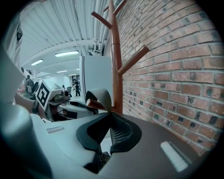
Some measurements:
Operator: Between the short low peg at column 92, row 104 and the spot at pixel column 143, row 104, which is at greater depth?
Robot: spot at pixel column 143, row 104
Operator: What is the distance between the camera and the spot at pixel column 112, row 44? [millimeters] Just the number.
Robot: 131
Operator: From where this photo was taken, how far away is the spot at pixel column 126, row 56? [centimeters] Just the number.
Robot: 62.6
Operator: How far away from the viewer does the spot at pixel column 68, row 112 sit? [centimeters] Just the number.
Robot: 10.5
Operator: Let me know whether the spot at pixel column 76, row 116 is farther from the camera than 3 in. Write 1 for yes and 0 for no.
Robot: 1
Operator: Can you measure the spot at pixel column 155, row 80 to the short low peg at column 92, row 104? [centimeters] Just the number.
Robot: 41.9
